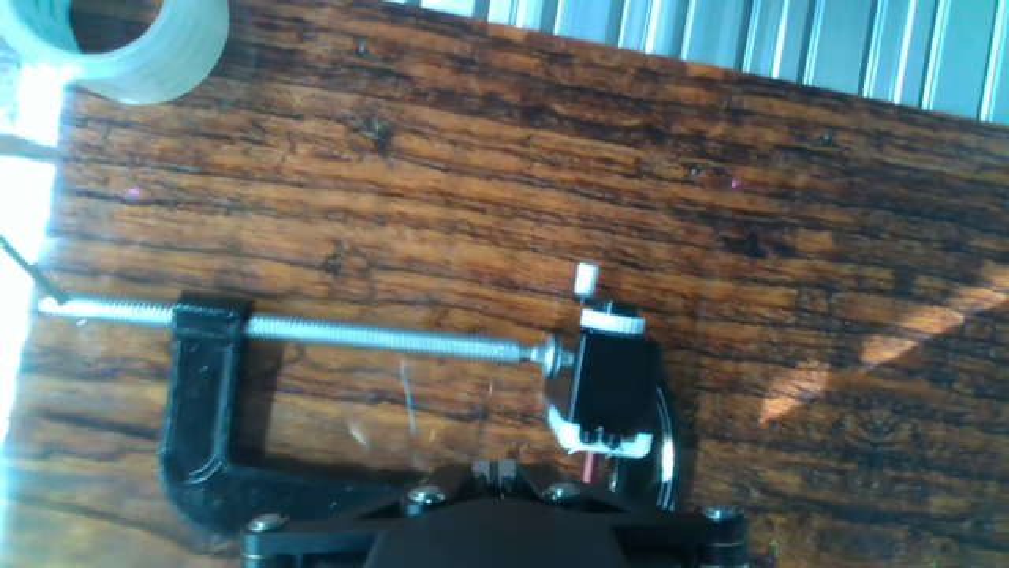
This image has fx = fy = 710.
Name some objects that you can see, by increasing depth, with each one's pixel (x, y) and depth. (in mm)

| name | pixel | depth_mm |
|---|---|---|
| clear tape roll | [186, 40] | 370 |
| black c-clamp | [199, 477] | 399 |

